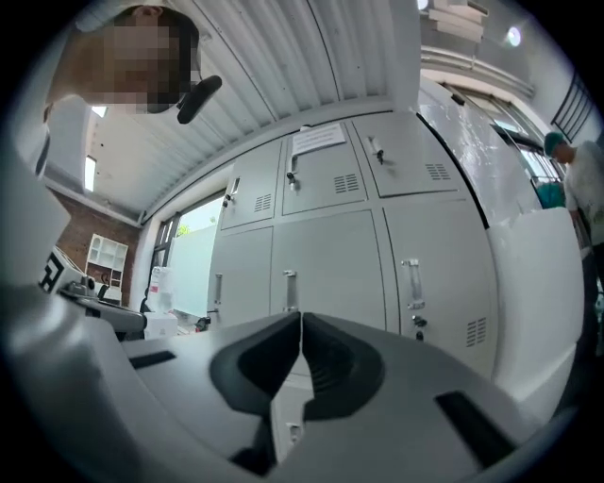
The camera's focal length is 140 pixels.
Input: camera to point (211, 130) distance pls
In inches, please.
Output: 50.9
Input: What's the z-distance of point (213, 164) from the camera, in inches?
Output: 62.6
Input: What's the distance between point (324, 336) and point (265, 230), in inches?
Output: 15.9
Input: Which has the lower depth value, point (281, 115) or point (262, 241)?
Output: point (262, 241)
Input: Please tell me the depth of point (324, 336) as seen from the camera. In inches, please.
Output: 3.2
Input: Determine the distance from point (281, 115) to point (337, 265). In inches, please.
Output: 69.3
Input: Nearer to camera: point (337, 265), or point (265, 230)?
Output: point (337, 265)
Input: Measure how far point (211, 130) and point (213, 164) are from each other. In inches, please.
Output: 17.6
